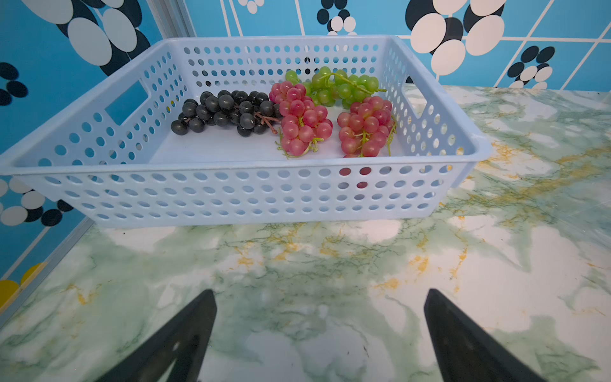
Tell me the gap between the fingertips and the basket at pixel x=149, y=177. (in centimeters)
About 13.8 cm

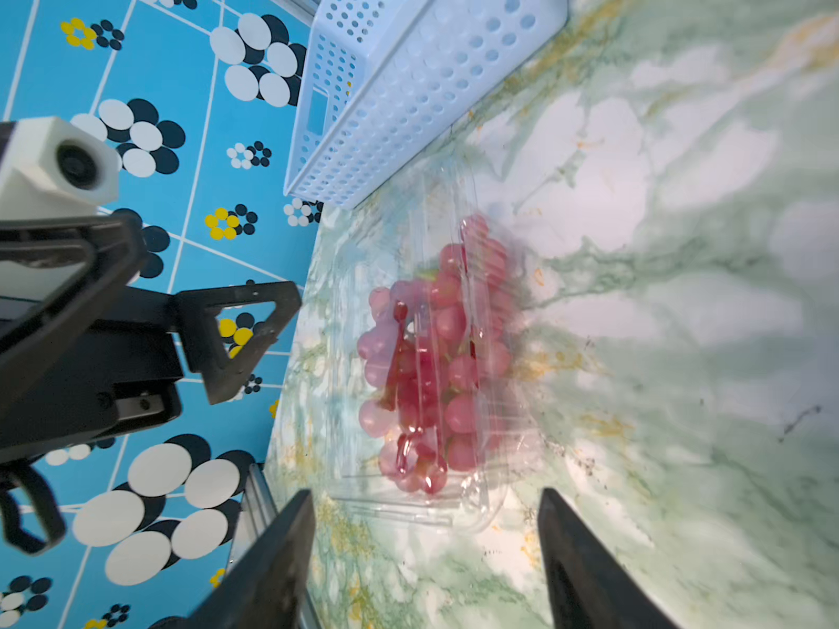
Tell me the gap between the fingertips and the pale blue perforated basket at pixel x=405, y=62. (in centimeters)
About 26.3 cm

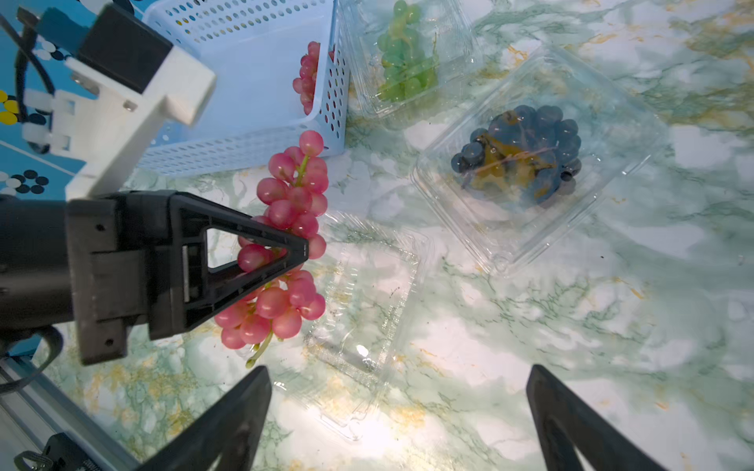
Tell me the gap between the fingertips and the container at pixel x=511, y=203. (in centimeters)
About 23.2 cm

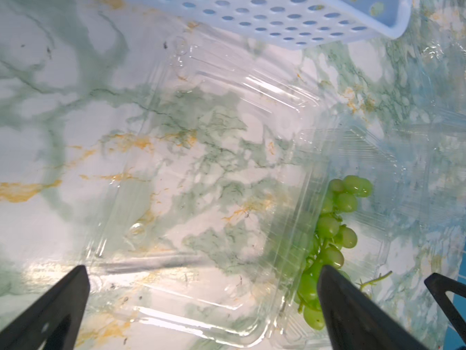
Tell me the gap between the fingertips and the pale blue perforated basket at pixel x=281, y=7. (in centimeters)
About 14.0 cm

